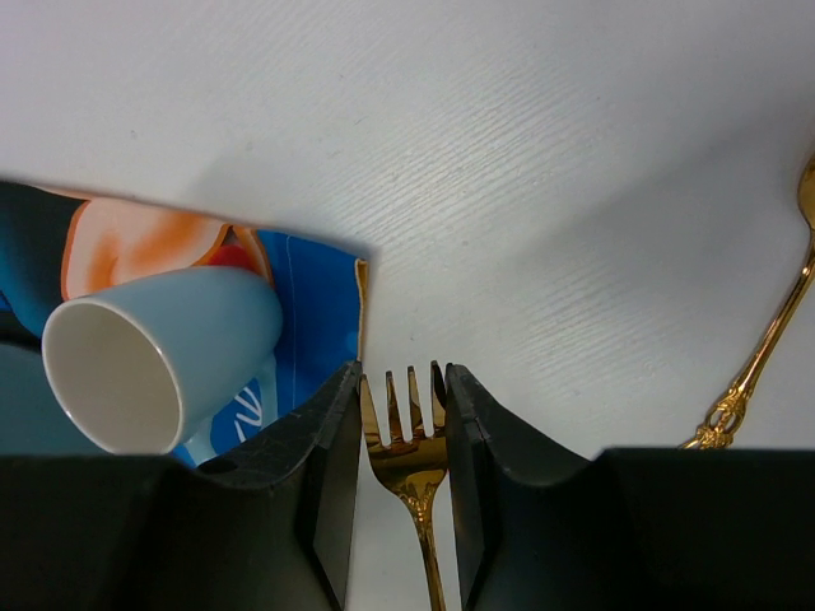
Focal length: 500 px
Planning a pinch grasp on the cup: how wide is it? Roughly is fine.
roughly 3 inches
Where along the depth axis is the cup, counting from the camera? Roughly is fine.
10 inches from the camera.
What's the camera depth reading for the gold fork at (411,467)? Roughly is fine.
It's about 6 inches away.
